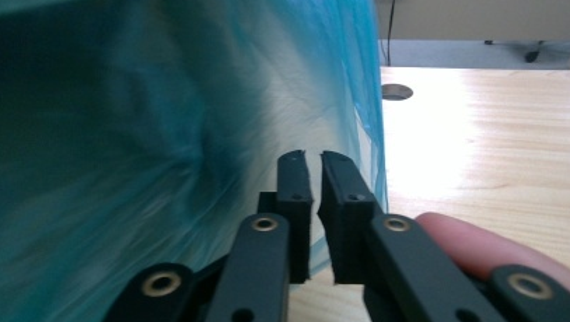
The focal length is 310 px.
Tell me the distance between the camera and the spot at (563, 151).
Its depth is about 27.8 cm.
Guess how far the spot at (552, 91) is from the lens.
About 36.0 cm from the camera.
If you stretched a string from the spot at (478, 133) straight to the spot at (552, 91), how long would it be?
Straight line: 14.1 cm.
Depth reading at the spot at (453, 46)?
Close to 217.8 cm.
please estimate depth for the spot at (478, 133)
The spot at (478, 133) sits about 31.3 cm away.
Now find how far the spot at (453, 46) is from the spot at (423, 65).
Close to 39.8 cm.
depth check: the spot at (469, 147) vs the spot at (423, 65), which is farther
I'd go with the spot at (423, 65).
